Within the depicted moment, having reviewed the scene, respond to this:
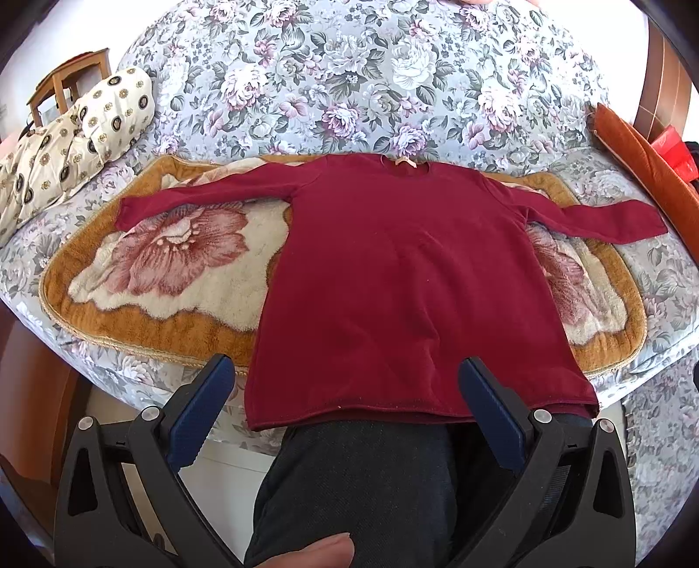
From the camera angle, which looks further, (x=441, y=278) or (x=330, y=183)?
(x=330, y=183)

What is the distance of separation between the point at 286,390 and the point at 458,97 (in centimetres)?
64.4

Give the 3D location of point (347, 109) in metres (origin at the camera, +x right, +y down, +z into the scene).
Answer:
(0.003, -0.378, 0.487)

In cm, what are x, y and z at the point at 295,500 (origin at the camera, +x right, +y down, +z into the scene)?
(-3.5, 14.7, 13.8)

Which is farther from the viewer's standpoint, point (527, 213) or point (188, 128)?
point (188, 128)

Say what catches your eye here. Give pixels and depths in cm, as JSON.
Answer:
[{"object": "floral sofa", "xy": [349, 78], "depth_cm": 45.8}, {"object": "dark red long-sleeved knit shirt", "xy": [393, 279], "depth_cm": 28.6}, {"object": "plush flower-patterned mat", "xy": [174, 279], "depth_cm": 29.9}]

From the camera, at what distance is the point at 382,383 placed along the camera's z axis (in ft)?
0.629

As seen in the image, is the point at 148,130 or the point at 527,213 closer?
the point at 527,213

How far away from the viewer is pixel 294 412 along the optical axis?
18.7 cm

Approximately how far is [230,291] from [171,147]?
0.529 m

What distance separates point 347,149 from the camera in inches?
21.23

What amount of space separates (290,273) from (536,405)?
28.3cm

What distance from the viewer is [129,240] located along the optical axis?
1.152ft

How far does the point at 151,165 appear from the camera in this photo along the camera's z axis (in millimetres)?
480

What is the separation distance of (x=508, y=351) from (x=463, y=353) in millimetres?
54

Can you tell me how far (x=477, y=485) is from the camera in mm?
168

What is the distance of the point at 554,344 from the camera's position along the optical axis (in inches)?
9.03

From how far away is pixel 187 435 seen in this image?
0.064 meters
